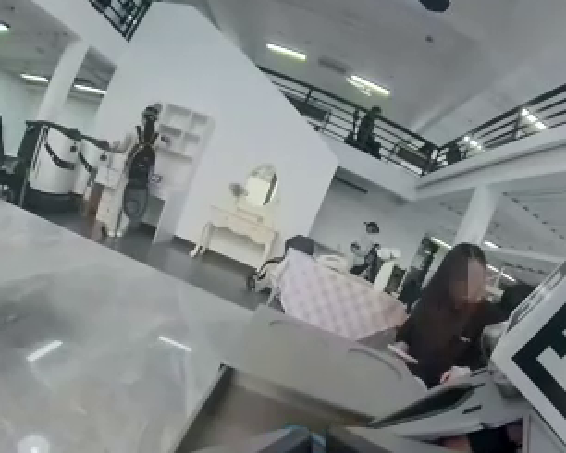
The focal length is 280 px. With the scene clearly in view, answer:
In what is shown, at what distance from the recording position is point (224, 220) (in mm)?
3614

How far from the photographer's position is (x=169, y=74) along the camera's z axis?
3889mm

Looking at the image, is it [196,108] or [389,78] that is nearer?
[196,108]

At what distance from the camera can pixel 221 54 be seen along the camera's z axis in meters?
3.842

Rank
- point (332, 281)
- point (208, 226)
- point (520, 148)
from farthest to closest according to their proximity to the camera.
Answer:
point (208, 226), point (520, 148), point (332, 281)

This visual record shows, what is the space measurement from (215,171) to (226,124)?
25.88 inches

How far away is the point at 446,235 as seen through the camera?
5.439 m

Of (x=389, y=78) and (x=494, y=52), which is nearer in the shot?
(x=494, y=52)

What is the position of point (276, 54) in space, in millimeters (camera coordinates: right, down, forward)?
(-235, -4713, 7297)

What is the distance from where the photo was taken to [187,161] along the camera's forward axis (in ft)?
12.605

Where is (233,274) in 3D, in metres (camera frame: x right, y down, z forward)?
(-0.617, 0.589, 3.419)

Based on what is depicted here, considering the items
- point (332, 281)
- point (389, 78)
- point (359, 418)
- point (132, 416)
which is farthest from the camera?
point (389, 78)

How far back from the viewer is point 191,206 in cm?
390.8

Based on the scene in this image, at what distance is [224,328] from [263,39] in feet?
27.242

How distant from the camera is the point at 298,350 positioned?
0.287 metres

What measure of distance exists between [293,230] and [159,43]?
11.611ft

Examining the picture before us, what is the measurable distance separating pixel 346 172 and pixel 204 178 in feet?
8.996

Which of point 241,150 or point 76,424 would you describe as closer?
point 76,424

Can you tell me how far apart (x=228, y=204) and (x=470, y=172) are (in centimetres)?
329.2

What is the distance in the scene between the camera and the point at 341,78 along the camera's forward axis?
7180 mm

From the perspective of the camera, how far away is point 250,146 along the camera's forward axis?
3.862 metres

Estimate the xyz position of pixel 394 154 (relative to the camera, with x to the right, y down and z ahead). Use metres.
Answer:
(2.168, -1.482, 5.283)

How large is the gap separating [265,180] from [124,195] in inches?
70.38
